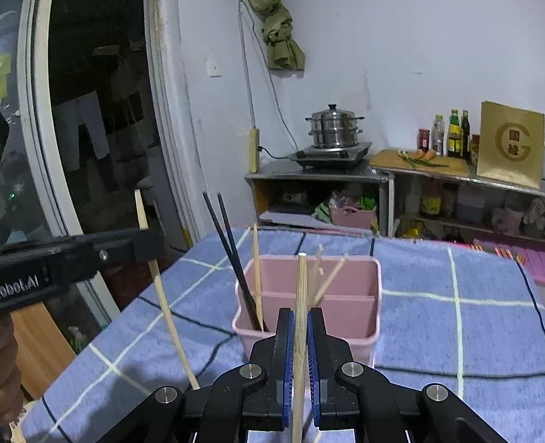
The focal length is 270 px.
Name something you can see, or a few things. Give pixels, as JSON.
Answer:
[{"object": "pink utensil caddy", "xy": [308, 301]}]

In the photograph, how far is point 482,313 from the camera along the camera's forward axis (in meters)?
0.313

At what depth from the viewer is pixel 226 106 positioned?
49.80 inches

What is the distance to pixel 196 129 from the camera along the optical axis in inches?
45.85

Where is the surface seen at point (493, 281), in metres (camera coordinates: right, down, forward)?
(0.399, 0.099, 0.365)

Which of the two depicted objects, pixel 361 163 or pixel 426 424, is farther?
pixel 361 163

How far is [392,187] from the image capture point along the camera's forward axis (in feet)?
3.561

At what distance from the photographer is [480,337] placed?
275 mm

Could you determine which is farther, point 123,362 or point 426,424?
point 123,362

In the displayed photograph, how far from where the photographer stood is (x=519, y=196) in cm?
98.9

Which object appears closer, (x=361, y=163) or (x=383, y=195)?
(x=383, y=195)

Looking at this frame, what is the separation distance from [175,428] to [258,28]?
1.772 metres

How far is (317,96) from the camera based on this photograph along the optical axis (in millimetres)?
1545

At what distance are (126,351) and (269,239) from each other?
400 millimetres

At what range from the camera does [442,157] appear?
3.694 ft

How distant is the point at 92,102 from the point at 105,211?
142.7 cm

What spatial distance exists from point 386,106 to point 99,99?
278.4cm

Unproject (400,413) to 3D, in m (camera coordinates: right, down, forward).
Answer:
(0.034, 0.051, 0.054)
